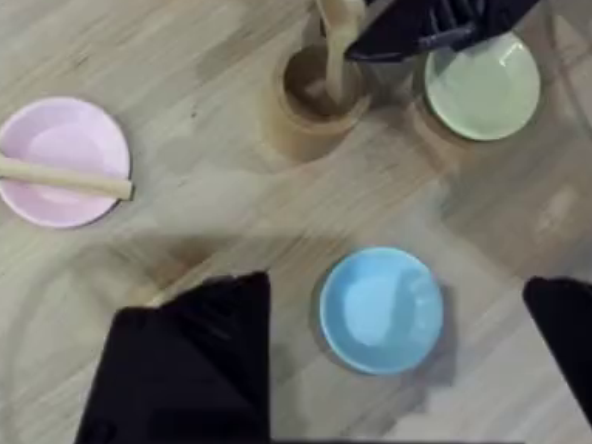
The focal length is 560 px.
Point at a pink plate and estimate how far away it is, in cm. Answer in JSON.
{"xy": [62, 133], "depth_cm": 34.2}
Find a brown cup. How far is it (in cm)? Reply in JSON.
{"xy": [305, 135], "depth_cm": 31.5}
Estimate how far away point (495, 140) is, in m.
0.38
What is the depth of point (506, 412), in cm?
36.6
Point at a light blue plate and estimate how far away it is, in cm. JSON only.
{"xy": [381, 308], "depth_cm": 35.8}
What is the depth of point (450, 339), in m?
0.37
